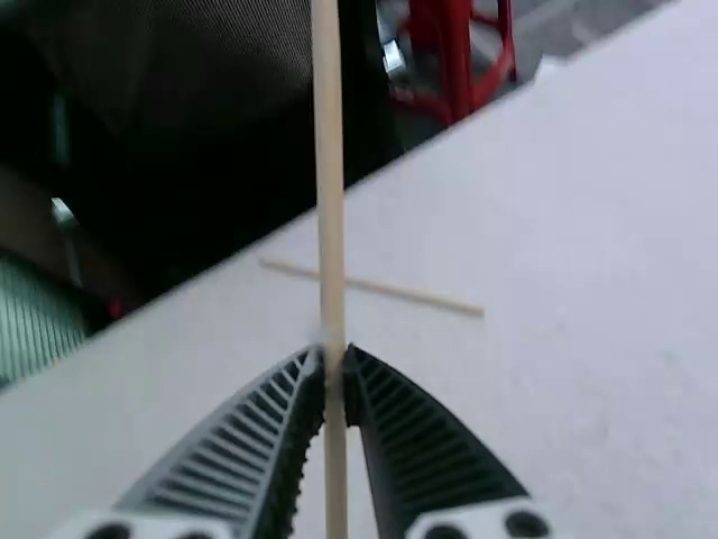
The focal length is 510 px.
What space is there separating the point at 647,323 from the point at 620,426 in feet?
0.22

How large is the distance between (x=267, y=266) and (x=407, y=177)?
12.8 centimetres

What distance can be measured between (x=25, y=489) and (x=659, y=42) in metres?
0.57

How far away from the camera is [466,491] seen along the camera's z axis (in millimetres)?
89

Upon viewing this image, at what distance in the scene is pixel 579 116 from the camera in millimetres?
385

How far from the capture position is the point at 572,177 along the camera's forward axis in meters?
0.37

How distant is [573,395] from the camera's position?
1.041 ft

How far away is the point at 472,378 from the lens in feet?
1.09

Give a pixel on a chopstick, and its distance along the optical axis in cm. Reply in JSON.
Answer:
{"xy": [328, 168], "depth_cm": 13.4}

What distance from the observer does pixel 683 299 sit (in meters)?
0.33

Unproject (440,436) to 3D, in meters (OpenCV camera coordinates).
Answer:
(0.018, 0.034, 0.102)

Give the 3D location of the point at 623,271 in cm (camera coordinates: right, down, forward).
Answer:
(18.2, 0.5, 33.9)

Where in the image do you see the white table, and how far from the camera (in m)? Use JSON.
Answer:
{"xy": [583, 225], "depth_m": 0.355}

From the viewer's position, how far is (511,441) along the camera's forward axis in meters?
0.31

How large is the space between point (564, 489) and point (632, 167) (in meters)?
0.22

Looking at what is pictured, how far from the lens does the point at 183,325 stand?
1.274 feet
